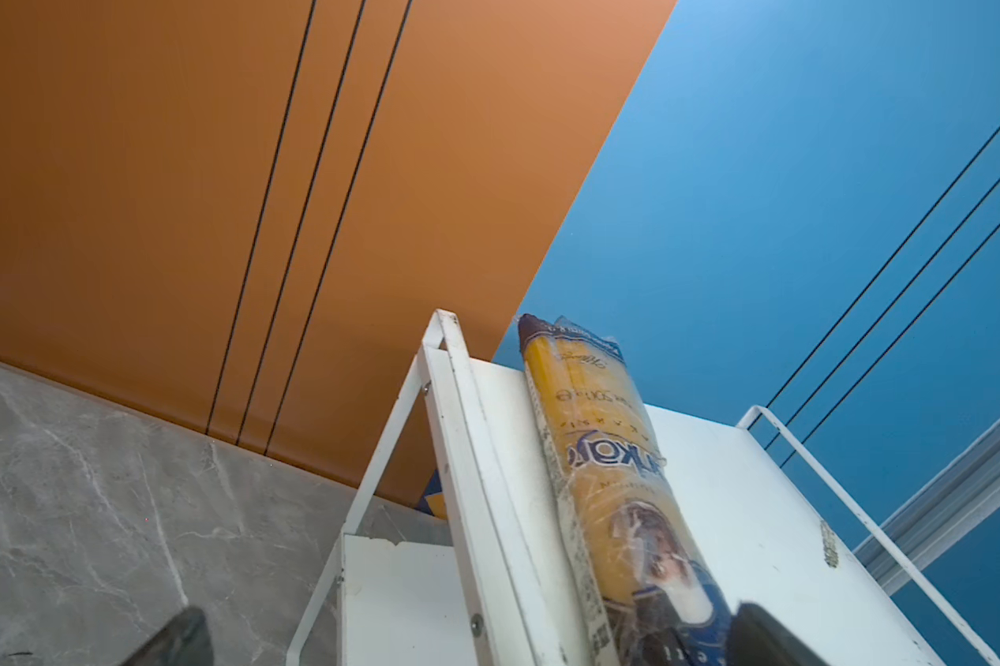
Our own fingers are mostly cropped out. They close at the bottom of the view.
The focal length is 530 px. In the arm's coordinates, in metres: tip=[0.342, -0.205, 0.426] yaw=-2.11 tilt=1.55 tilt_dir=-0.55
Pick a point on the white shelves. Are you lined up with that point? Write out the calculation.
White shelves: at (782, 525)
Spot straight below the gripper: below the picture
Offset right in the picture ≈ 0.260 m
Offset up in the picture ≈ 0.192 m
Picture right, in the arm's axes = (cos(yaw), sin(yaw)) = (cos(-2.11), sin(-2.11)) = (-0.513, -0.858)
Picture up, in the arm's axes = (-sin(yaw), cos(yaw)) = (0.858, -0.513)
Move = offset right * picture right + offset up * picture up = 0.260 * (-0.513, -0.858) + 0.192 * (0.858, -0.513) = (0.031, -0.322) m
Target = tip + move = (0.342, -0.205) + (0.031, -0.322) = (0.373, -0.527) m
Length of the move = sqrt(0.031^2 + (-0.322)^2) = 0.323 m
Lined up (within 0.02 m)? 0.323 >= 0.02, so no
